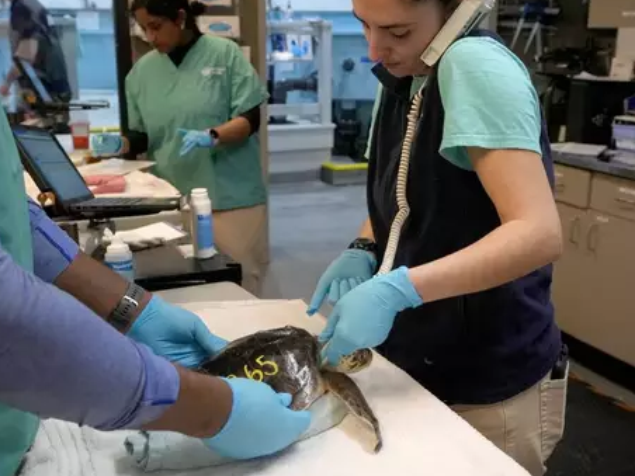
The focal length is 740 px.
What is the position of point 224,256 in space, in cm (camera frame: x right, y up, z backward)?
(-25, -5, -199)

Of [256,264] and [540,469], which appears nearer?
[540,469]

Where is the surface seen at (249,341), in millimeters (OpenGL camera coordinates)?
(-111, -168, -1191)

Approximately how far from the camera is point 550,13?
4029mm

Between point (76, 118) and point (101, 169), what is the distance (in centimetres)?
92

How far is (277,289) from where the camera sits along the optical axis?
414 centimetres

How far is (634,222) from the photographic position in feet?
9.77

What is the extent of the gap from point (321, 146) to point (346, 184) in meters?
0.44

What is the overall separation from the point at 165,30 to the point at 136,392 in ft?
7.98

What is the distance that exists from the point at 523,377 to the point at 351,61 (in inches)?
255

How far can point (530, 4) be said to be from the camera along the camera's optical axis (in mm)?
4060

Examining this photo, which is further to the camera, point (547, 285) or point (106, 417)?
point (547, 285)

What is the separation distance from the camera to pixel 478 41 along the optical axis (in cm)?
109

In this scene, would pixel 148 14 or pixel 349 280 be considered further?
pixel 148 14

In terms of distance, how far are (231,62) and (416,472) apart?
93.4 inches

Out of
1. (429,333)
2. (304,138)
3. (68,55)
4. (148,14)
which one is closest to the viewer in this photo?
(429,333)

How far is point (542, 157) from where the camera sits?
1.13 metres

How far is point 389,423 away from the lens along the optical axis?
1.10 meters

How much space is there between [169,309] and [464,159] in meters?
0.53

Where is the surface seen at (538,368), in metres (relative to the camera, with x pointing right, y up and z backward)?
(0.38, -0.22, -1.27)

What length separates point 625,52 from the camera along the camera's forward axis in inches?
145

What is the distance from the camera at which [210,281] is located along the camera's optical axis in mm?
1854

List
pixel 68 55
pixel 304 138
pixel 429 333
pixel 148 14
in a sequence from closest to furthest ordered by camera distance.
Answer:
pixel 429 333
pixel 148 14
pixel 68 55
pixel 304 138
